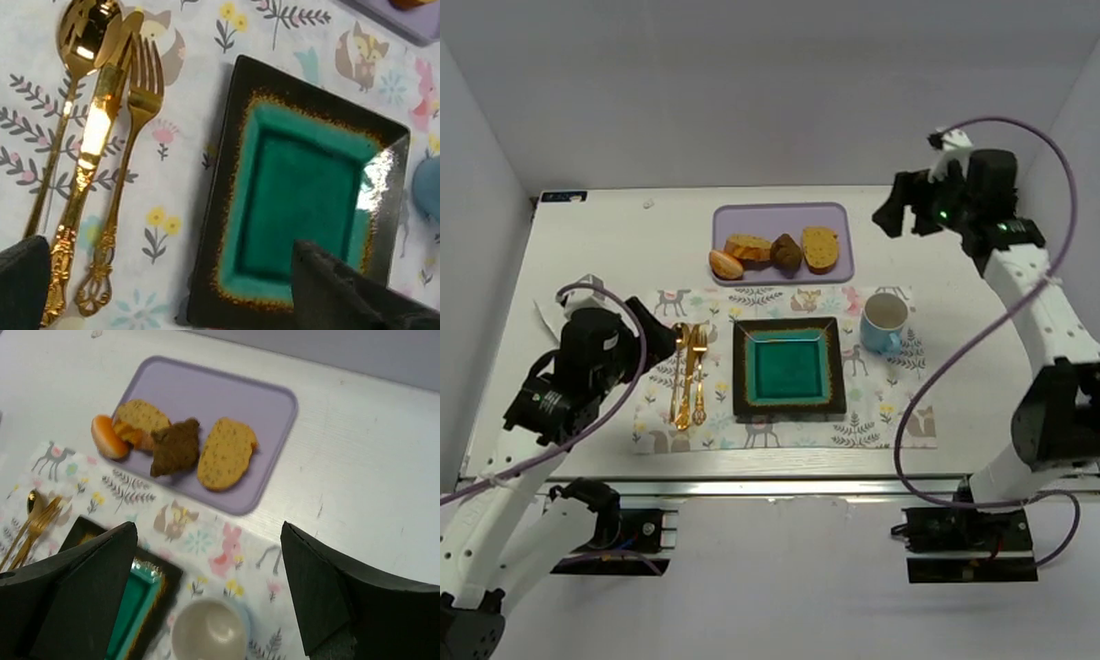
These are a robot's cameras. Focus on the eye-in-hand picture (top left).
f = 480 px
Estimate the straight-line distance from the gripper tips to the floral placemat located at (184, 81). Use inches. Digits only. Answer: 9.3
